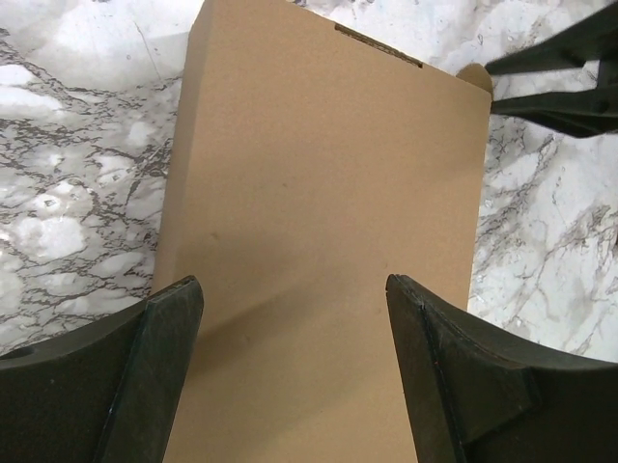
The approach-axis offset between the TCP and the cardboard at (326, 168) is 6.7 cm.
To reach the cardboard, the hand has to go right.
